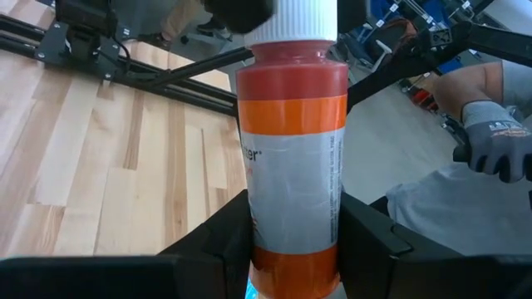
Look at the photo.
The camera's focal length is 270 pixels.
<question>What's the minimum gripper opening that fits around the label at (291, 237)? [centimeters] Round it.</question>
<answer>3 cm</answer>
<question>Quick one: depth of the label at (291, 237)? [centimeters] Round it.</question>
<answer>8 cm</answer>
